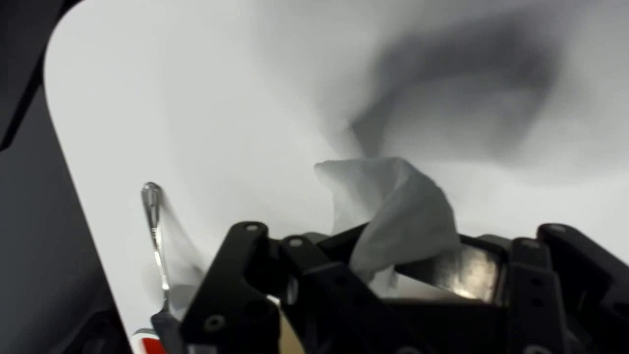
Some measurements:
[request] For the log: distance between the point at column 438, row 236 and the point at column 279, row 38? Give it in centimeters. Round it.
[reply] The distance is about 12cm.
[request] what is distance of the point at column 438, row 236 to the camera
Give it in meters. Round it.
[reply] It's 0.13m away.
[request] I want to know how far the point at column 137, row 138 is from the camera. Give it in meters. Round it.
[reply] Looks like 0.28m.
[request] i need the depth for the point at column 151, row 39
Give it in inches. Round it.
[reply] I'd estimate 8in.
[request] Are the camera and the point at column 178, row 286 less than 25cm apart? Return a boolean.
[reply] False
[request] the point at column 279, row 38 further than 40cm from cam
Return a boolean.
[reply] False
